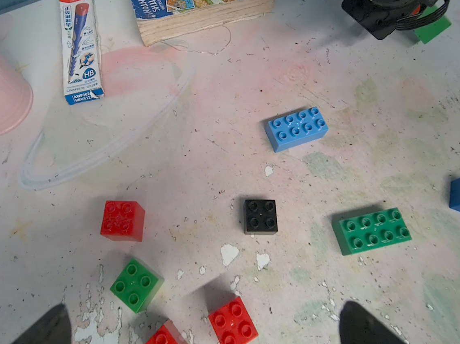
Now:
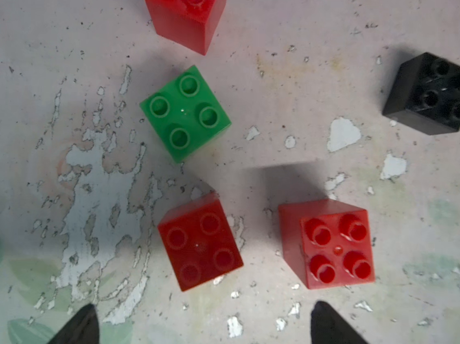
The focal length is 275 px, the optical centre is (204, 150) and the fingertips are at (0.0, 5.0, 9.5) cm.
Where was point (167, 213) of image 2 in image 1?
out of view
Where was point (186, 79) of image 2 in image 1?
[129, 267]
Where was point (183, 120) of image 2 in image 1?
[133, 288]
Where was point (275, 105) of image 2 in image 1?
[187, 252]
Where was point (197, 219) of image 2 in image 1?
[154, 341]
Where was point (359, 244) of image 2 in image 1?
[241, 316]
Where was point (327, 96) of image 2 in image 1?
[213, 236]
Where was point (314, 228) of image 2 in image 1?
[215, 318]
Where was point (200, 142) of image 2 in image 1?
[144, 297]
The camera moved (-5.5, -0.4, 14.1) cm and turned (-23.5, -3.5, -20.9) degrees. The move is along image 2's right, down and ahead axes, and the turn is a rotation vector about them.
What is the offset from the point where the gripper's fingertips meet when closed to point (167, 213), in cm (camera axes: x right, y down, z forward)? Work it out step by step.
In image 1: out of view, so can't triangulate
Estimated depth ~ 15.2 cm
Right of the camera ~ -2.1 cm
Down from the camera ~ 3.2 cm
Offset = (right, down, depth) - fingertips = (-2.1, 3.2, 15.2) - (0.0, 5.0, 9.5) = (-2.1, -1.8, 5.7) cm
Between the fingers? no
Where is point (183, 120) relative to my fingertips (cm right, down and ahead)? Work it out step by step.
In image 1: (133, 288)
Lens distortion: small, but non-square pixels can throw off triangulation
Estimated depth ~ 12.7 cm
Right of the camera = (x - centre x) * depth / focal length = (183 - 204) * 12.7 / 275 = -1.0 cm
Down from the camera = (y - centre y) * depth / focal length = (120 - 150) * 12.7 / 275 = -1.4 cm
Offset = (right, down, depth) - fingertips = (-1.0, -1.4, 12.7) - (0.0, 5.0, 9.5) = (-1.0, -6.4, 3.2) cm
Between the fingers? no
